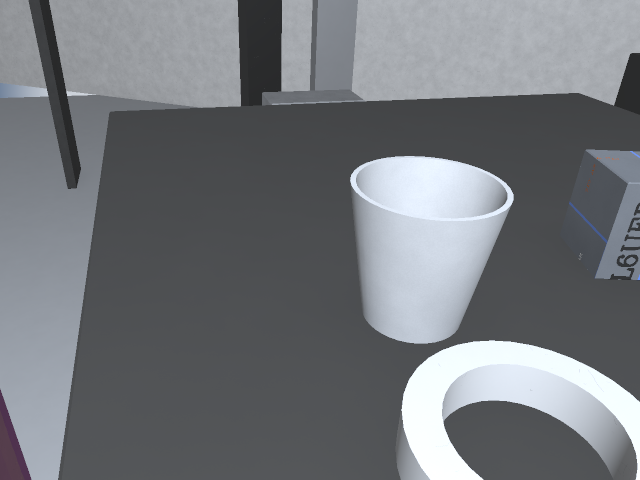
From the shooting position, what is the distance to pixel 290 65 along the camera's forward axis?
3735mm

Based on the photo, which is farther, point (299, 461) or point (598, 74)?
point (598, 74)

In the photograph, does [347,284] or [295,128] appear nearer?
[347,284]

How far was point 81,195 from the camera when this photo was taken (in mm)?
2638

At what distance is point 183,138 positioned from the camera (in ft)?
1.927

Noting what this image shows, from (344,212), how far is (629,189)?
0.205 m

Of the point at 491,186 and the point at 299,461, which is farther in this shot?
the point at 491,186

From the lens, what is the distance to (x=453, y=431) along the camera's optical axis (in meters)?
0.247

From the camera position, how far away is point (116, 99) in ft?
13.718

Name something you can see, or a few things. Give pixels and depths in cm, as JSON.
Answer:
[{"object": "cup", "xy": [422, 252], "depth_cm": 26.0}]

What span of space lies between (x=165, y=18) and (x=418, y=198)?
4.008 metres

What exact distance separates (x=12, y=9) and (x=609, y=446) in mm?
5005

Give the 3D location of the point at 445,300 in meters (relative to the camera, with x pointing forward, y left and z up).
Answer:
(0.281, -0.066, -0.032)

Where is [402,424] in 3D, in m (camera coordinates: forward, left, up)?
(0.220, -0.034, -0.077)

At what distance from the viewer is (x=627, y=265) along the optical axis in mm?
361

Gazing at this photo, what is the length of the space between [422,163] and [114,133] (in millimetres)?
405

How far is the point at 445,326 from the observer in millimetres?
296

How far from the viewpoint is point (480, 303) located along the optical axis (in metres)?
0.337
